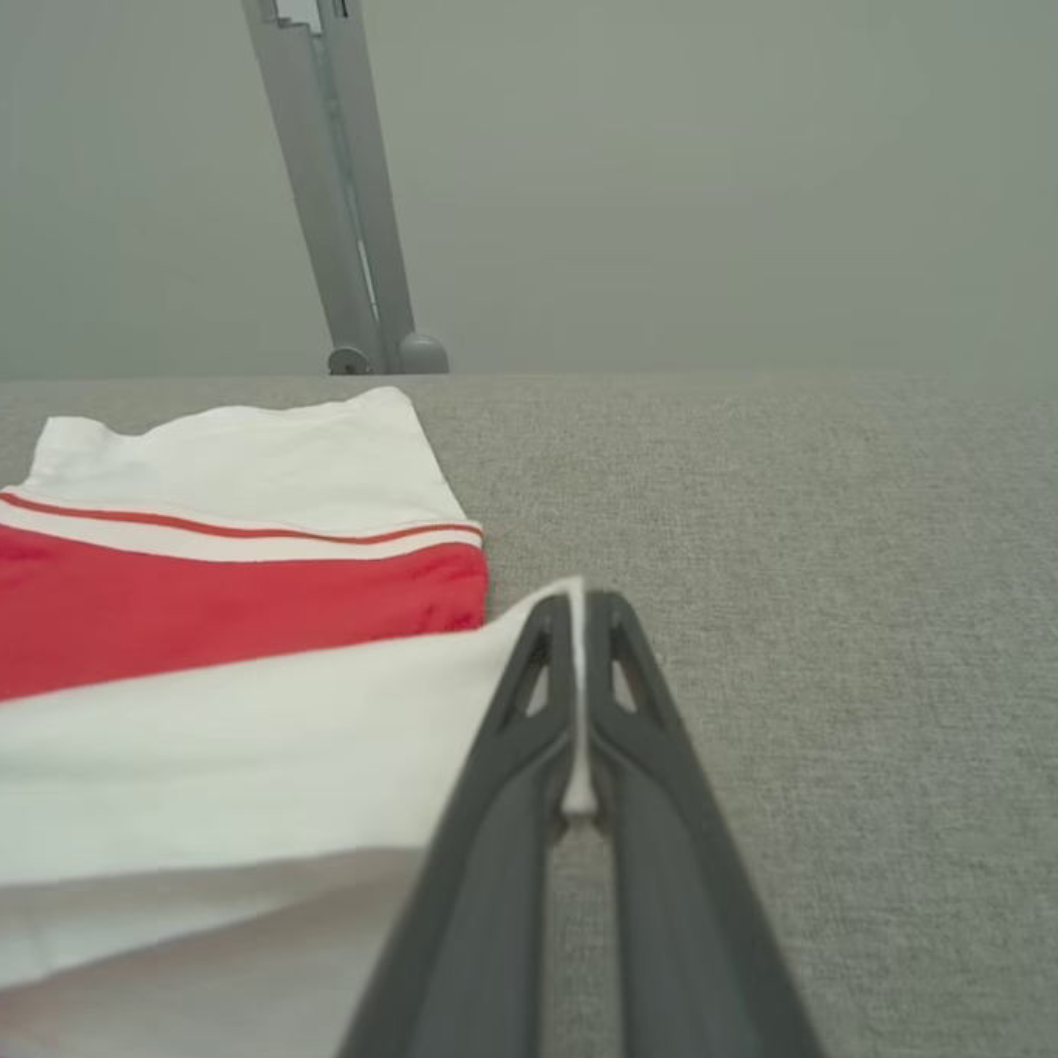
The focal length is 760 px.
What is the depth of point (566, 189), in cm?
53.2
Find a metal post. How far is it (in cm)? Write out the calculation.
Position in the image: (337, 186)
Opposite edges: (292, 199), (388, 176)
Apparent size = √((388 - 292)² + (199 - 176)²) = 99 px
True size ≈ 7.2 cm
Distance = focal length · true size / apparent size = 760 · 7.2 / 99 = 55.3 cm
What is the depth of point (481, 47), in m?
0.48
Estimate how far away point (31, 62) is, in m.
0.49
